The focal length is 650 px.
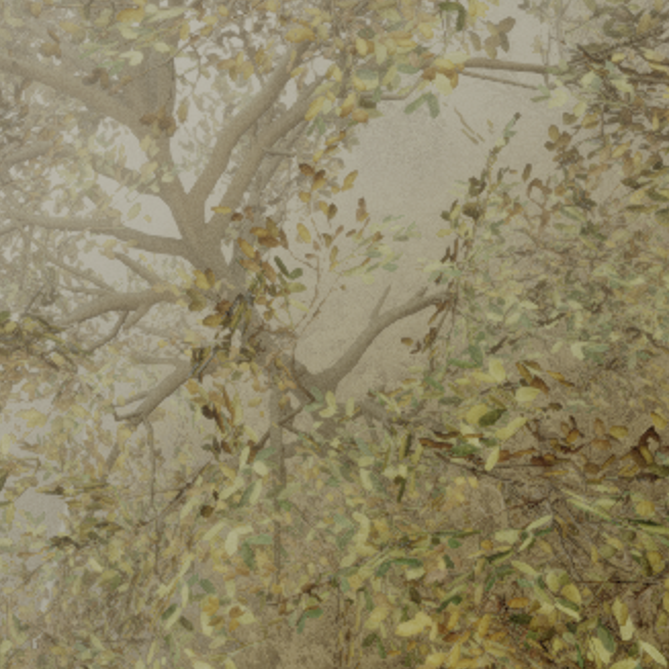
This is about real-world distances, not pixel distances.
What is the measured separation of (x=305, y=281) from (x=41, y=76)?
11.2 metres

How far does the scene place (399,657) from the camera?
8012mm

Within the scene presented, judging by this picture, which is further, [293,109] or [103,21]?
[293,109]

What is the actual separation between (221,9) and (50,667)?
6.88 meters

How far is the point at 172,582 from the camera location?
13.5 ft

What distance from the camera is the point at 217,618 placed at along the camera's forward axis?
428 centimetres

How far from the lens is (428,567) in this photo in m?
3.14

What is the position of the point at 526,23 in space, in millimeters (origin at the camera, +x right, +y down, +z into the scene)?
(7447, -12558, 26452)

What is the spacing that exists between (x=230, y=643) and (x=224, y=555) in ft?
18.3

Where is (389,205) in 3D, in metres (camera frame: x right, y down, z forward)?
(1.39, -3.71, 18.53)

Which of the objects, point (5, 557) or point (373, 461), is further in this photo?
point (5, 557)

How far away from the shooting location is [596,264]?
25.0 feet

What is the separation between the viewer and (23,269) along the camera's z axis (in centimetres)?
728

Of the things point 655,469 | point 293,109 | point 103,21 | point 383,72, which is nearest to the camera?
point 655,469

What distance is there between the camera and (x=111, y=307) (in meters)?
5.96

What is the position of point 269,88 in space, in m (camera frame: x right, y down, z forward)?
(-0.64, -2.29, 5.83)

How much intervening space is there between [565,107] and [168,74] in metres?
11.9

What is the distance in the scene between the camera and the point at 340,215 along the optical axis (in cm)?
2038

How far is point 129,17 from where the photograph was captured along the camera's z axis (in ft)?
10.3

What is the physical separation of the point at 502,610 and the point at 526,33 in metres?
27.4

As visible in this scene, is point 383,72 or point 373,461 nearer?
point 383,72

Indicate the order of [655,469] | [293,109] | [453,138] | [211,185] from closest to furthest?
[655,469], [293,109], [211,185], [453,138]

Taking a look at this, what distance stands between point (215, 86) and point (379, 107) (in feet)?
33.0
